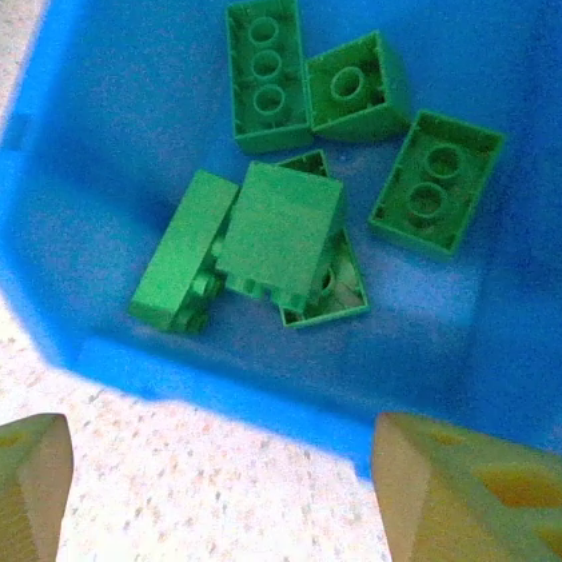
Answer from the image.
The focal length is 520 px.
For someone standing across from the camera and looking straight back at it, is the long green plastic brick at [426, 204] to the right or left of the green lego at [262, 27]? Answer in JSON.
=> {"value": "left"}
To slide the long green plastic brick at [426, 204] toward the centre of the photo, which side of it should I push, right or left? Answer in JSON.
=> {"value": "right"}
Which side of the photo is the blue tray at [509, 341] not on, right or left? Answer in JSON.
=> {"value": "left"}
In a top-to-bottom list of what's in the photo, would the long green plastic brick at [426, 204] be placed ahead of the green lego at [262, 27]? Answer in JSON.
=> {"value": "no"}
